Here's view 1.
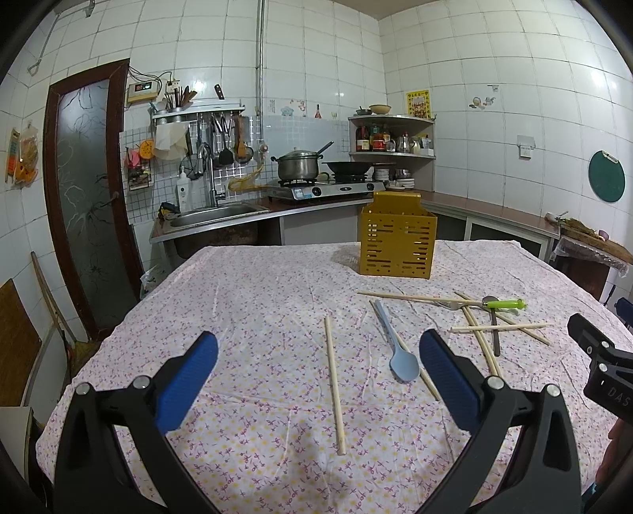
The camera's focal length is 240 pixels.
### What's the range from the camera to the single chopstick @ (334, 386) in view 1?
9.5 in

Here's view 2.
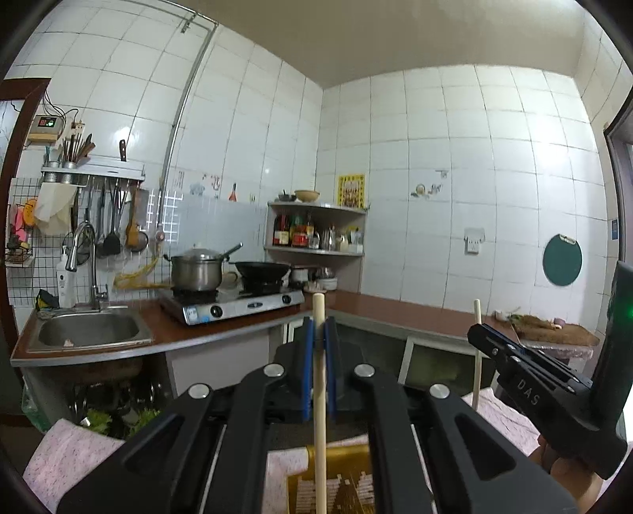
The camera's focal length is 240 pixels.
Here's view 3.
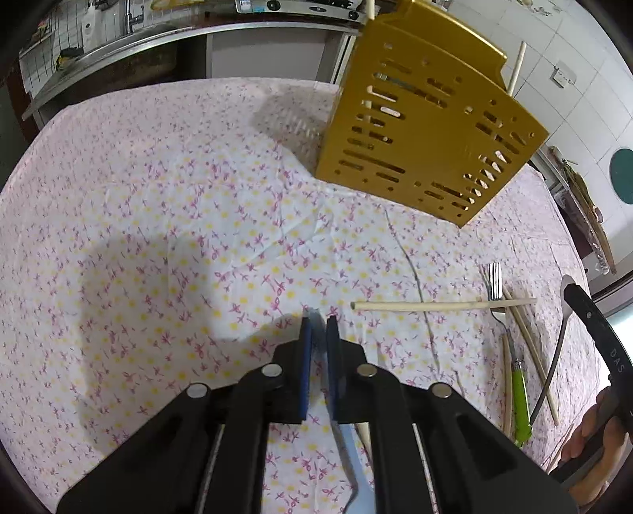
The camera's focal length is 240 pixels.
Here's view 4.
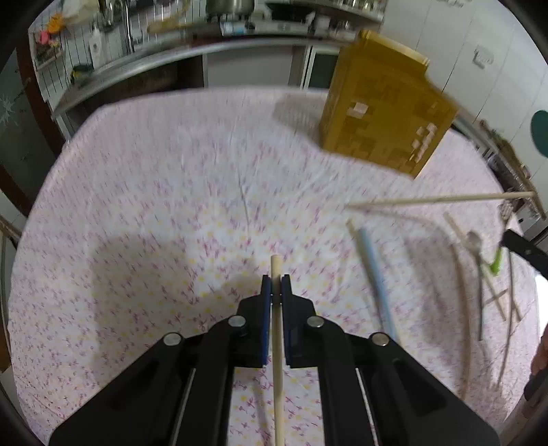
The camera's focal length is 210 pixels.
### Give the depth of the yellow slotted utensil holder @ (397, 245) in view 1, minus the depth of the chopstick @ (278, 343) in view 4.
14.1 in

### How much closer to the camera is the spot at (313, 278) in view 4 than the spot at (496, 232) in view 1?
36.3 in

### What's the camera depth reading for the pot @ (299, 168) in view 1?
52.4 in

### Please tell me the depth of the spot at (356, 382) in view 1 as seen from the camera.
9.8 in

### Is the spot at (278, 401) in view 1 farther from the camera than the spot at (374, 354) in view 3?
Yep

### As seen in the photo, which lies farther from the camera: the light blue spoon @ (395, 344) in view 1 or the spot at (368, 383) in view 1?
The light blue spoon @ (395, 344) in view 1

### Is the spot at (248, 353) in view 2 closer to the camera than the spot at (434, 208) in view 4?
Nope

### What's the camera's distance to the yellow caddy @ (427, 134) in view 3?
5.4 in

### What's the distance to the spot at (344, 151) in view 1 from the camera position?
76.6 in

